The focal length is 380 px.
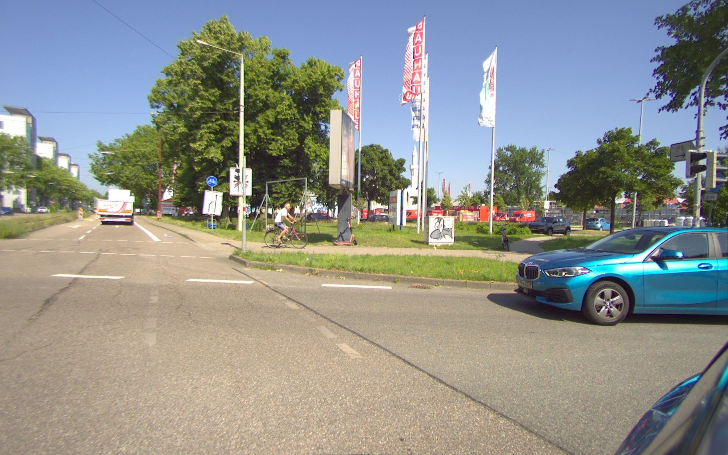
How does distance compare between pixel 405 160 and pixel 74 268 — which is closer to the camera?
pixel 74 268

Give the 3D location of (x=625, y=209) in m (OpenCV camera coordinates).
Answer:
(56.30, -2.80, 79.50)

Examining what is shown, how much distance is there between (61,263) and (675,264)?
1322cm

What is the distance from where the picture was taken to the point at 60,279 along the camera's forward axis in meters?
7.76

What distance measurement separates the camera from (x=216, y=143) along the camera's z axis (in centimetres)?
4083

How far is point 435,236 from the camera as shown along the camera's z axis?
1639cm

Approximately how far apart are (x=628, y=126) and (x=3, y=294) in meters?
29.3

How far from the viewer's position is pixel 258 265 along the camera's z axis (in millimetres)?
10346

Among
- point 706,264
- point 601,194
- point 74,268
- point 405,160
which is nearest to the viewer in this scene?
point 706,264

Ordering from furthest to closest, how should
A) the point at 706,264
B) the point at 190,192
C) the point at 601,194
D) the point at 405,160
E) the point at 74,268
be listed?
the point at 190,192, the point at 405,160, the point at 601,194, the point at 74,268, the point at 706,264

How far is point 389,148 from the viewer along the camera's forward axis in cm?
4074

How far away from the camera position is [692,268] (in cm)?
540

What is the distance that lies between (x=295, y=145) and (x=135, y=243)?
82.0 ft

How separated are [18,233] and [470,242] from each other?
21.9 meters

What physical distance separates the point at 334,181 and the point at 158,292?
8.81 m

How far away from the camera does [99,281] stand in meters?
7.63

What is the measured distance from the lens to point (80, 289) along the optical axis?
6.91 meters

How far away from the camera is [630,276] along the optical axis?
5420mm

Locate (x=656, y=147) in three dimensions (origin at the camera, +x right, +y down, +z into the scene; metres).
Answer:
(19.11, -4.68, 24.22)

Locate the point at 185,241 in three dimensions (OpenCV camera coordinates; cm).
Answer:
(-814, 84, 1761)

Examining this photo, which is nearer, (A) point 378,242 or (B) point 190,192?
(A) point 378,242

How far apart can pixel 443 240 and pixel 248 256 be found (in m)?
8.73
